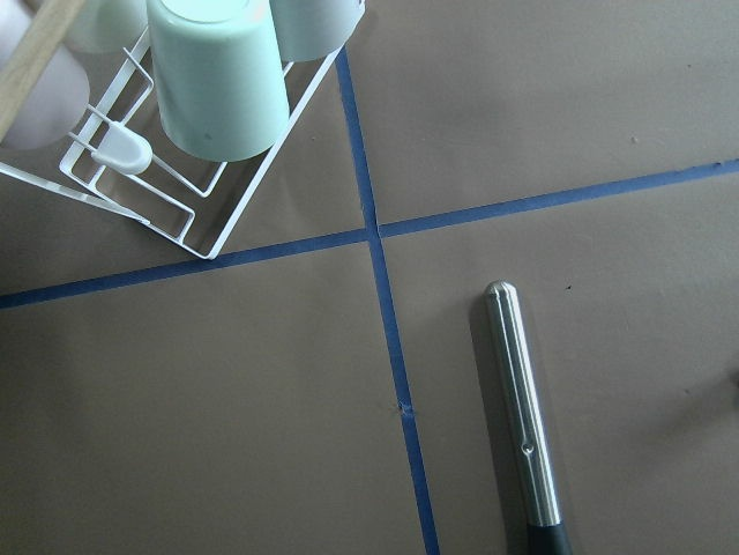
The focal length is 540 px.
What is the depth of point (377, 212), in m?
0.404
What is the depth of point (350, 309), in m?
0.402
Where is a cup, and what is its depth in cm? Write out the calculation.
Location: (224, 109)
Endpoints: (156, 84), (281, 70)
Size in the image = sqrt((281 - 156)**2 + (84 - 70)**2) = 126 px
Physical size ~ 6.6 cm
Distance = focal length * physical size / size in the image = 540 * 6.6 / 126 = 28.3 cm
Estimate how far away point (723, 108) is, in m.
0.403
